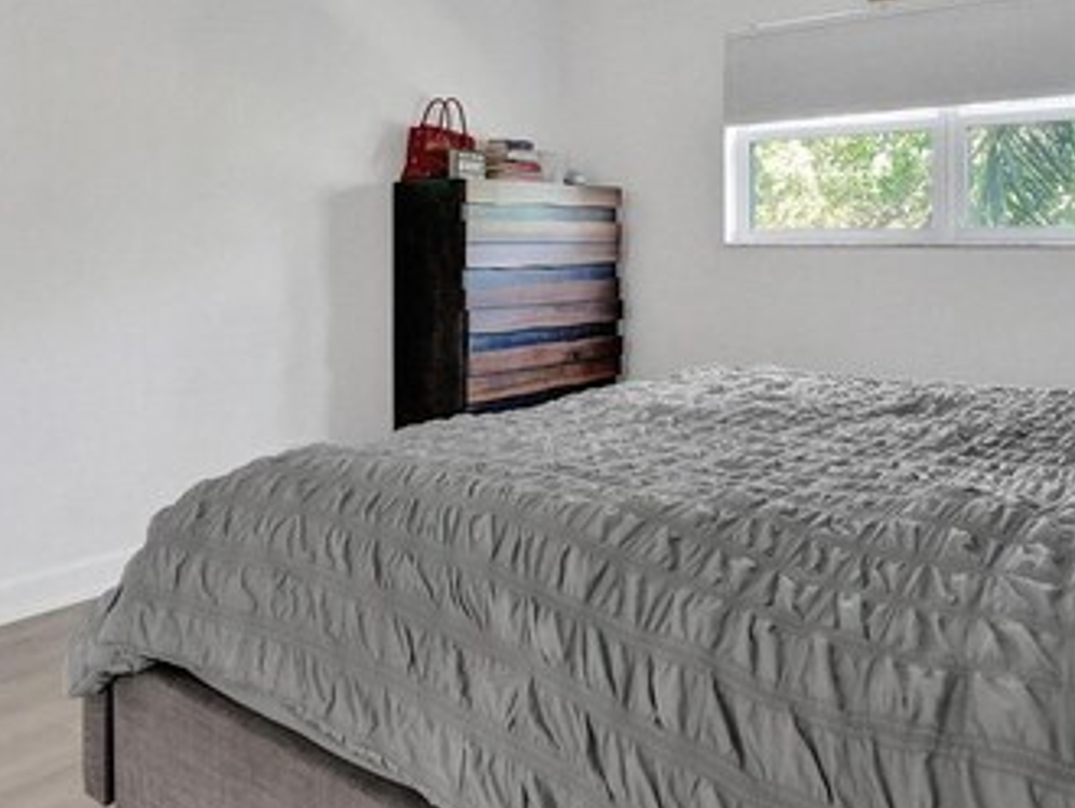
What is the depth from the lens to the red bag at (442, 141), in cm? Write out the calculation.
Opposite edges: (438, 96), (438, 178)
True size across the line of sight ≈ 33.8 cm
Size in pixels = 178 − 96 = 82 px
Focal length ≈ 990 px
Distance = focal length × true size / size in pixels = 990 × 33.8 / 82 = 408.1 cm
